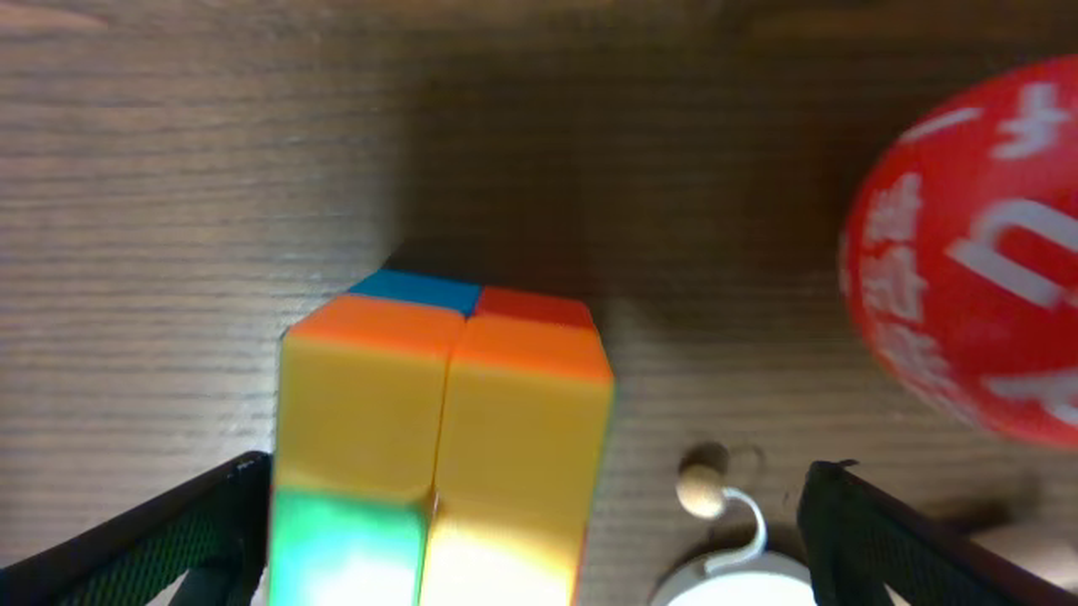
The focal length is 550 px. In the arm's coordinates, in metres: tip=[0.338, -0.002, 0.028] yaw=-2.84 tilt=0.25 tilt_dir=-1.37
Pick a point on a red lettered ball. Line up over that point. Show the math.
Red lettered ball: pixel (960, 238)
Going straight down, the gripper lands at: (532, 501)
Error right in the image ≈ 0.060 m
Error up in the image ≈ 0.046 m
Image right, in the arm's axes = (cos(yaw), sin(yaw)) = (cos(-2.84), sin(-2.84)) = (-0.955, -0.297)
Image up, in the arm's axes = (-sin(yaw), cos(yaw)) = (0.297, -0.955)
Move = error right × image right + error up × image up = 0.060 × (-0.955, -0.297) + 0.046 × (0.297, -0.955) = (-0.044, -0.062) m
Goal = tip + move = (0.338, -0.002) + (-0.044, -0.062) = (0.294, -0.064) m
Distance to move = √((-0.044)² + (-0.062)²) = 0.076 m
Lined up to begin with (within 0.02 m)? 0.076 ≥ 0.02, so no
